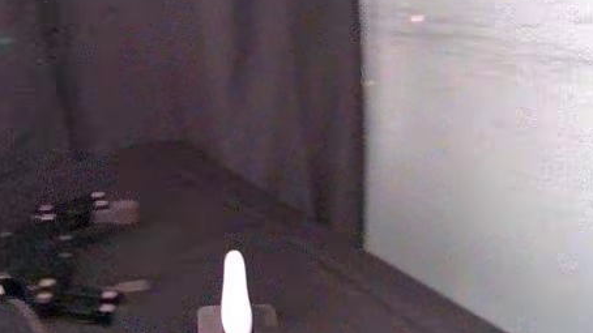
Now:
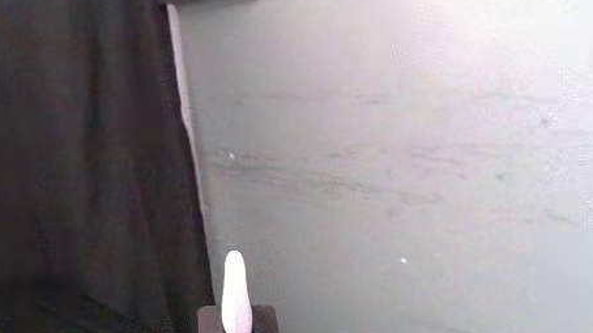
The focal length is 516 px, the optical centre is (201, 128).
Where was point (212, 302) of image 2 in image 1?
[363, 190]
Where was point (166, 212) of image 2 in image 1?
[322, 83]
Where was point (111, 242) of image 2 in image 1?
[255, 112]
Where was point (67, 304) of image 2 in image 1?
[207, 175]
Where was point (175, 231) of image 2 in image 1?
[330, 107]
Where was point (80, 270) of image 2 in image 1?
[218, 140]
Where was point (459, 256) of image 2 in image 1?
out of view
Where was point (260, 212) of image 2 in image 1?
[446, 92]
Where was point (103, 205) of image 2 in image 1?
[250, 69]
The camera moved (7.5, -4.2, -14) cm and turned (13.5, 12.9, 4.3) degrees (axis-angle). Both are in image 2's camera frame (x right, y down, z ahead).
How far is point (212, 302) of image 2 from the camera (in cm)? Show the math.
In image 1: (363, 190)
Lens distortion: small
With the camera's turn undone = (363, 190) rotated by (-13.5, -12.9, -4.3) degrees = (256, 305)
Parallax in x = 256 - 212 = 44 px
Pixels from centre = 256 - 201 = 55 px
Depth = (focal length * move right - pixels from centre * move ahead) / parallax = (516 * 7.5 - 55 * (-14)) / 44 = (3870 - (-770)) / 44 = 4640 / 44 = 105.5 cm
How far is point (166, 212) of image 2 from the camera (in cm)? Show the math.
In image 1: (322, 83)
Lens distortion: small
With the camera's turn undone = (322, 83) rotated by (-13.5, -12.9, -4.3) degrees = (205, 201)
Parallax in x = 205 - 166 = 39 px
Pixels from centre = 205 - 201 = 4 px
Depth = (focal length * move right - pixels from centre * move ahead) / parallax = (516 * 7.5 - 4 * (-14)) / 39 = (3870 - (-56)) / 39 = 3926 / 39 = 100.7 cm
